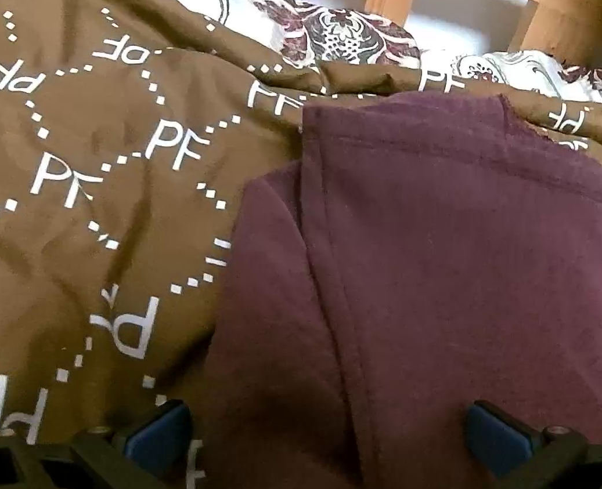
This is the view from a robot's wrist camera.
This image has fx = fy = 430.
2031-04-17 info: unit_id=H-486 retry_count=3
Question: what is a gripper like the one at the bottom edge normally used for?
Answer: it's normally used for grabbing and holding things.

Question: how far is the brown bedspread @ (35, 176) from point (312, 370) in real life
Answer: They're about 14.0 centimeters apart.

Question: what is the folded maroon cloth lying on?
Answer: it's lying on the brown fabric with the white letters printed on it.

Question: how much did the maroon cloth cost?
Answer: can't tell from a photo.

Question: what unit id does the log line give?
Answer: the unit id is H-486.

